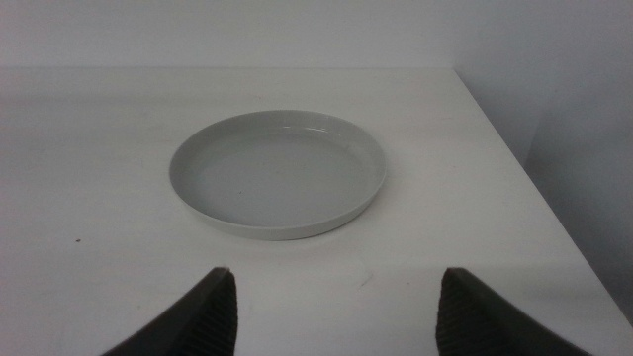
The grey bowl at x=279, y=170: nearer than 20cm to the end effector's fingertips? No
